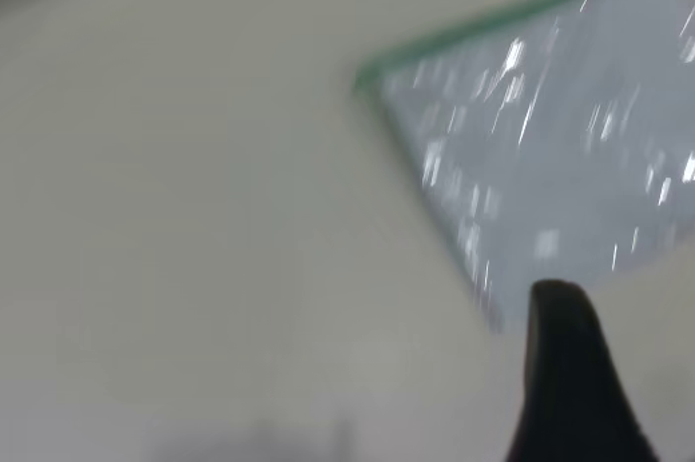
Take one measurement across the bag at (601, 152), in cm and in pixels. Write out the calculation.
Physical size ≈ 23.8 cm
Opposite edges: (521, 2), (657, 256)
Apparent size = sqrt((657 - 521)^2 + (256 - 2)^2) = 288 px
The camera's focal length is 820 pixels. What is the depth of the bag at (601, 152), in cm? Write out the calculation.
Distance from the camera = focal length * physical size / apparent size = 820 * 23.8 / 288 = 67.8 cm
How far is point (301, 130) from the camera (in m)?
0.637
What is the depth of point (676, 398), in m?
0.605
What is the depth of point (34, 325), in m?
0.565
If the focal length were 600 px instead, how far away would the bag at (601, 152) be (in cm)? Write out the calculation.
Distance from the camera = focal length * physical size / apparent size = 600 * 23.8 / 288 = 49.6 cm
